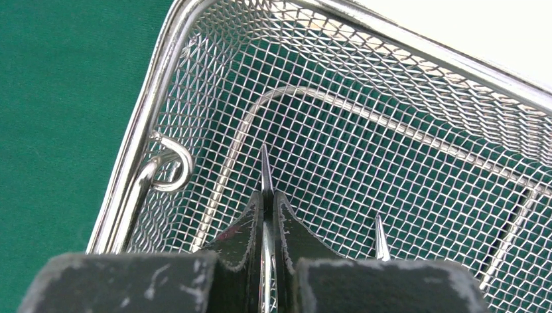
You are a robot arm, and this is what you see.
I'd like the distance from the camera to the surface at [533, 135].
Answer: Depth: 0.116m.
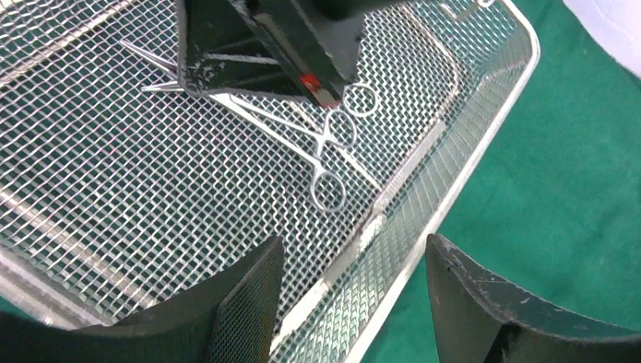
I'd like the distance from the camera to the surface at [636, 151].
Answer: Depth: 0.438m.
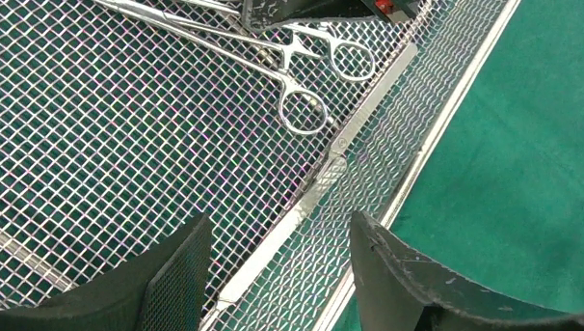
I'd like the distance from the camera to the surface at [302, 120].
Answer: Depth: 0.244m.
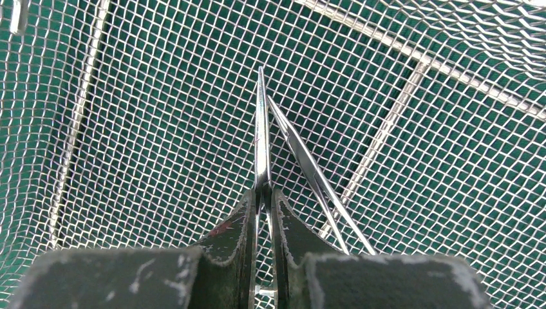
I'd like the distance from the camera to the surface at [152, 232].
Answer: Depth: 0.173m.
